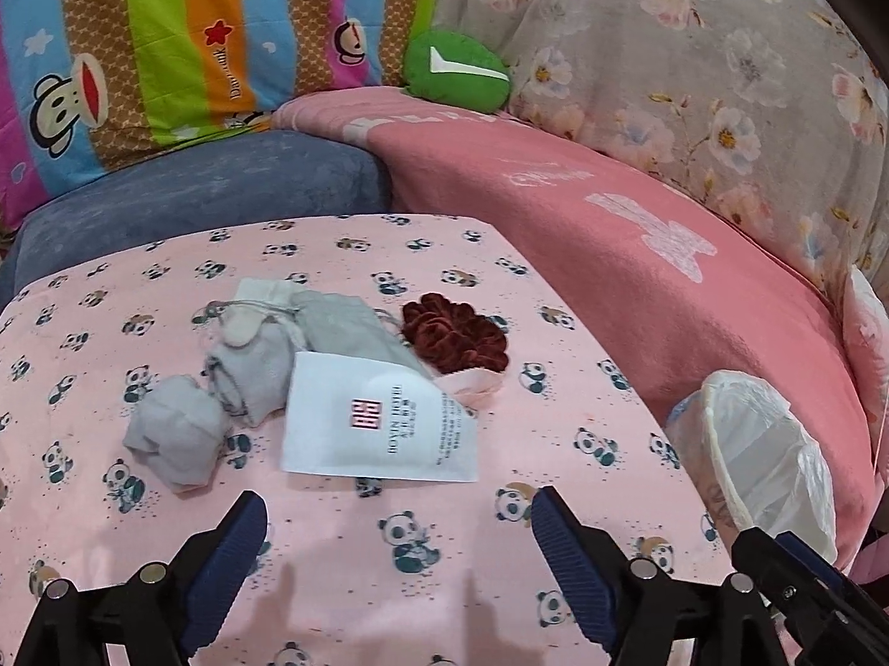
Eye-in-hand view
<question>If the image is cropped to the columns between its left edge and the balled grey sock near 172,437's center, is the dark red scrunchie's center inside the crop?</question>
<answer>no</answer>
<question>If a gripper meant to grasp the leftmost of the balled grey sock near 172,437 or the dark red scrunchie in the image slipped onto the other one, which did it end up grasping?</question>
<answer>the dark red scrunchie</answer>
